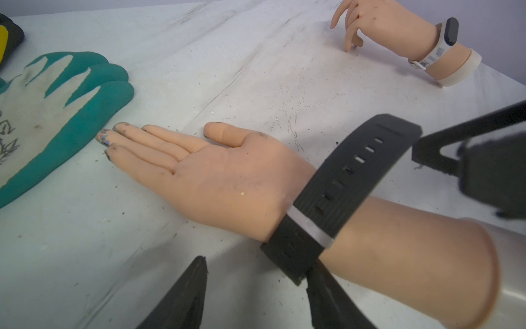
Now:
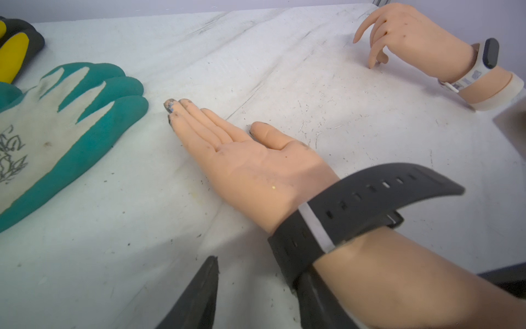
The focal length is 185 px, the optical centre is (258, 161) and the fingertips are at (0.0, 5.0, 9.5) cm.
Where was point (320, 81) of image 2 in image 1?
[299, 65]
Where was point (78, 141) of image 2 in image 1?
[67, 123]
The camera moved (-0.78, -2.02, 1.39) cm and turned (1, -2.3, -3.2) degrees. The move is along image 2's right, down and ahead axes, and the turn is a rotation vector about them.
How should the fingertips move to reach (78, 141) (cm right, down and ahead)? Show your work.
In image 1: (67, 123)
Lens distortion: small
With the camera's turn undone = (67, 123) rotated by (-1, 2.3, 3.2) degrees = (85, 118)
Disparity in y = 118 - 141 = -23 px
Pixels from centre = 118 - 161 = -43 px
Depth = (focal length * move down - pixels from centre * move ahead) / disparity = (185 * (-2.02) - (-43) * 1.39) / (-23) = (-373.7 - (-59.77)) / (-23) = -313.93 / (-23) = 13.6 cm
Right of the camera = (x - centre x) * depth / focal length = (78 - 258) * 13.6 / 185 = -13.2 cm
Down from the camera = (y - centre y) * depth / focal length = (141 - 161) * 13.6 / 185 = -1.5 cm
Offset = (right, down, depth) - fingertips = (-13.2, -1.5, 13.6) - (0.0, 5.0, 9.5) = (-13.2, -6.5, 4.1) cm
If I closed now, would that point be between the fingertips? no
